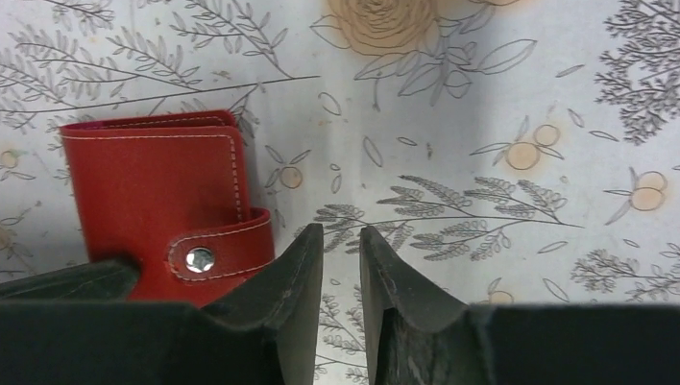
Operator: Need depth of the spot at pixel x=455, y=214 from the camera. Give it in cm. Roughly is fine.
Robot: Approx. 16 centimetres.
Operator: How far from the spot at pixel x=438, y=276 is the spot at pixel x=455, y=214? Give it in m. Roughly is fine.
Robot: Approx. 0.03 metres.
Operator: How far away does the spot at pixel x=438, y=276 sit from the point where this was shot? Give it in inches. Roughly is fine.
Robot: Approx. 7 inches.
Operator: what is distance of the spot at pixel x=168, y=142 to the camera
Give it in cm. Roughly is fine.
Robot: Approx. 15 centimetres.
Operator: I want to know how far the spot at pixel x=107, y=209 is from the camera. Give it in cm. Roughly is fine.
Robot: Approx. 17 centimetres.
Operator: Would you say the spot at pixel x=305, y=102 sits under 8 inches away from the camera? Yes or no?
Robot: Yes.
